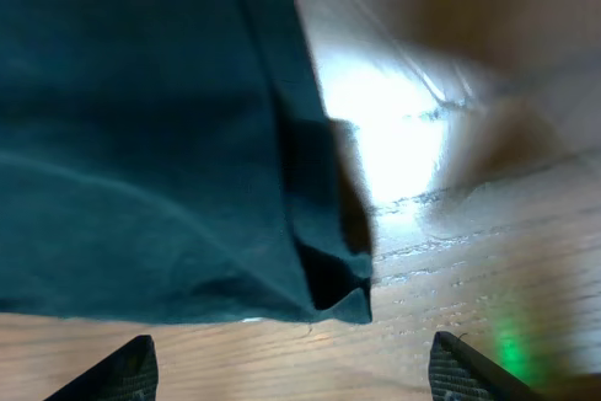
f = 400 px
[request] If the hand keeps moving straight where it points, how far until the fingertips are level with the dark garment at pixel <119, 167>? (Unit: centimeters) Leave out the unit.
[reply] 3.7
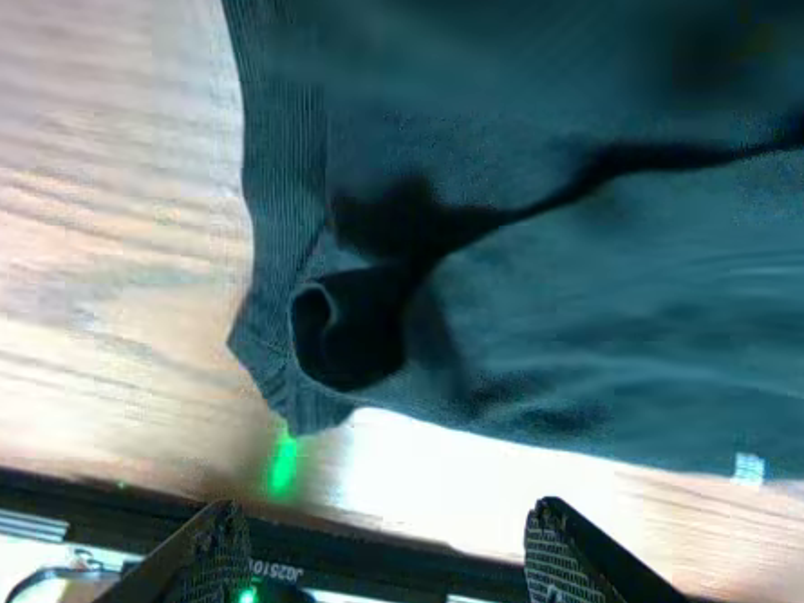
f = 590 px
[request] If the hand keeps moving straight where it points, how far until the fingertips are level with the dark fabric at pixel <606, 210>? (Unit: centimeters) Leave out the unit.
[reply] 3.5
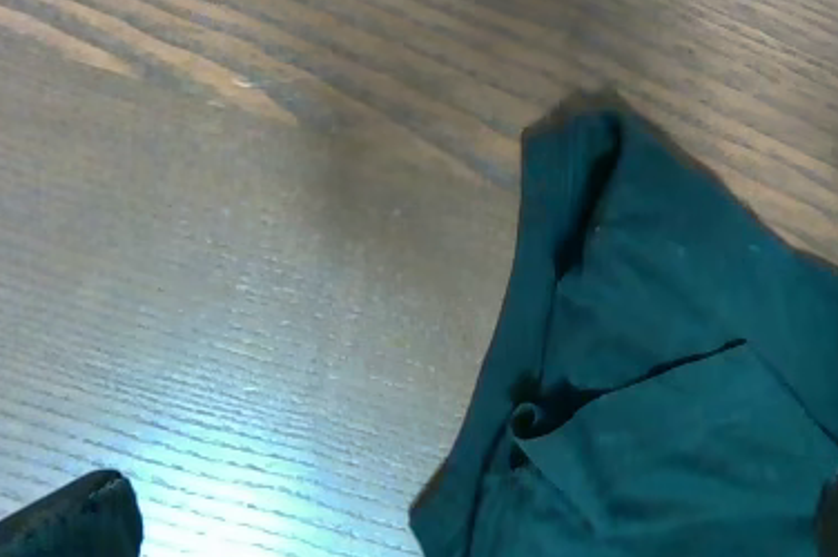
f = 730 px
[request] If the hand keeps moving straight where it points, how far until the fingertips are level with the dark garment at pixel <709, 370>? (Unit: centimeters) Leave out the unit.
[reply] 17.7
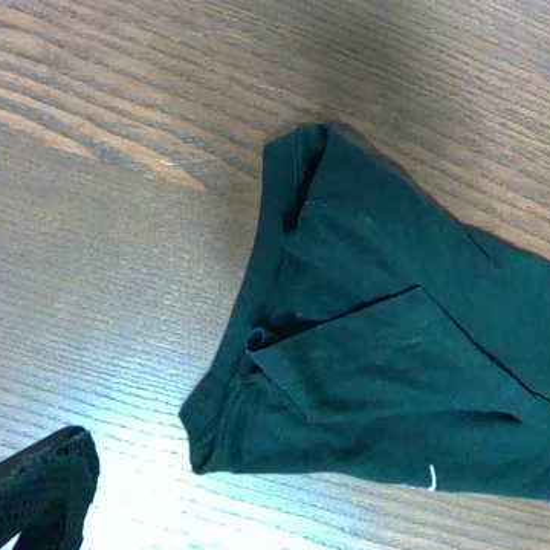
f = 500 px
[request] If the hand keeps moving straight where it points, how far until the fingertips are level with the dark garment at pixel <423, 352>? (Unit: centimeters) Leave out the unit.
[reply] 17.3
